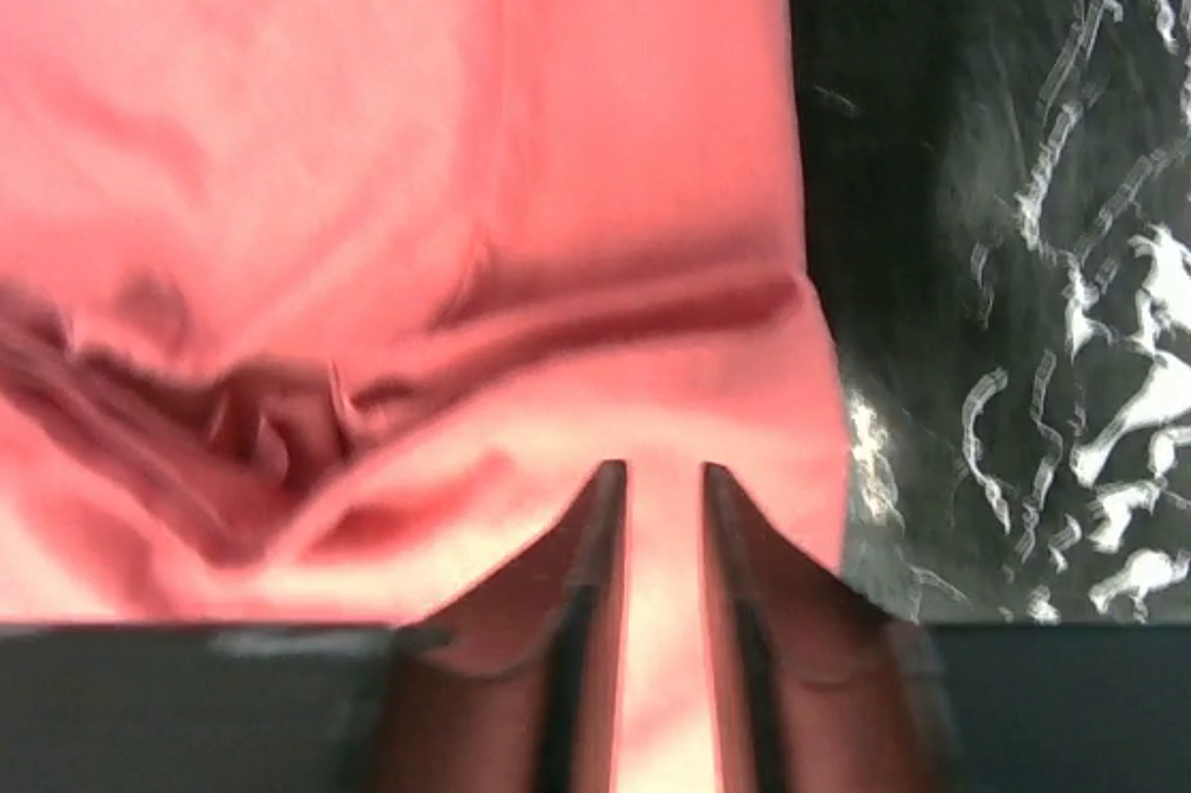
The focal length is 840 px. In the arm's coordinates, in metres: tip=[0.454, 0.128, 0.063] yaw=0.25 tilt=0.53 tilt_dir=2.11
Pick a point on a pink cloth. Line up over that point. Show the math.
Pink cloth: at (390, 169)
Where the gripper would land: (684, 421)
Offset right in the image: about -0.063 m
Offset up in the image: about 0.050 m
Image right, in the arm's axes = (cos(yaw), sin(yaw)) = (cos(0.25), sin(0.25)) = (0.969, 0.247)
Image up, in the arm's axes = (-sin(yaw), cos(yaw)) = (-0.247, 0.969)
Move = offset right * image right + offset up * image up = -0.063 * (0.969, 0.247) + 0.050 * (-0.247, 0.969) = (-0.073, 0.033) m
Goal = tip + move = (0.454, 0.128) + (-0.073, 0.033) = (0.381, 0.161) m
Length of the move = sqrt((-0.073)^2 + 0.033^2) = 0.080 m
Lined up to begin with (within 0.02 m)? 0.080 >= 0.02, so no
